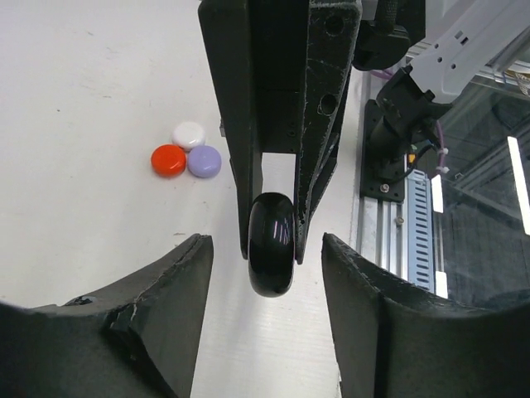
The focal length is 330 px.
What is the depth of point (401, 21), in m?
0.244
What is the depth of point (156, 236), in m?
0.428
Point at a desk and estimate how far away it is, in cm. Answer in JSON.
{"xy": [84, 84], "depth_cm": 51.8}
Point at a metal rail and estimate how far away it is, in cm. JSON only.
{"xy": [415, 224], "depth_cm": 49.1}
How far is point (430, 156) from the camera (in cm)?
55.5
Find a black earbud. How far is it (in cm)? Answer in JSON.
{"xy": [272, 245], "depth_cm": 13.8}
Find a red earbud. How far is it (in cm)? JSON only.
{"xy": [168, 160], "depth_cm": 45.6}
